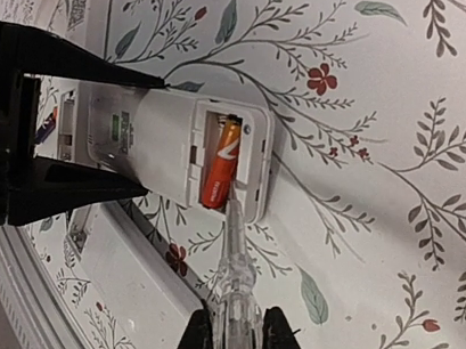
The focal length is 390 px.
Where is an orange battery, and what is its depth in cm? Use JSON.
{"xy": [214, 194], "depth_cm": 17.4}
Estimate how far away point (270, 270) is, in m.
0.17
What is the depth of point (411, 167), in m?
0.14
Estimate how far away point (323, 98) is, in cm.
16.3
